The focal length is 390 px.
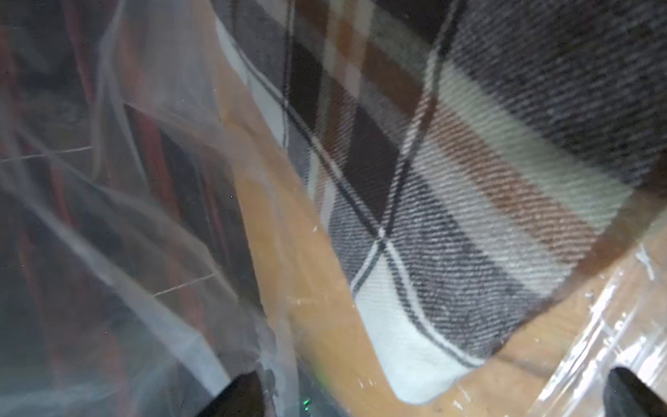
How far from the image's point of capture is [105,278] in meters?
0.684

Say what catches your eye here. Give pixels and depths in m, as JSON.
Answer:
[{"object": "bag", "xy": [41, 246], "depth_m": 0.659}]

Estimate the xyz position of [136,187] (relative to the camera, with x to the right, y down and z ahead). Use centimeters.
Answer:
(-29.9, -3.5, 69.6)

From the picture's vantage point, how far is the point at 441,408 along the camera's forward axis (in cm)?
23.3

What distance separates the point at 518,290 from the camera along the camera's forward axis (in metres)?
0.122

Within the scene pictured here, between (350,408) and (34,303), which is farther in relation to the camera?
(34,303)

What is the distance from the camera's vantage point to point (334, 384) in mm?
419

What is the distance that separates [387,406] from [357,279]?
5.18 inches

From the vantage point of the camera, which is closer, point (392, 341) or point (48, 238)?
point (392, 341)

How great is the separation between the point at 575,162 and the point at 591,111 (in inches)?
0.53

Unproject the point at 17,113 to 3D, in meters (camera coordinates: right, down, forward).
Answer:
(-0.424, -0.127, 0.636)

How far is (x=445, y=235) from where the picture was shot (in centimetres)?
14.4

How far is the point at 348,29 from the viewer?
0.180 meters

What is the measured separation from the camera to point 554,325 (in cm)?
13.9

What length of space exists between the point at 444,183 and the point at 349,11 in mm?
90

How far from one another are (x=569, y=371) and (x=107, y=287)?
690 mm

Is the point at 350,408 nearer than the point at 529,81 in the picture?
No

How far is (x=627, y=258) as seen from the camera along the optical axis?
10.7 cm
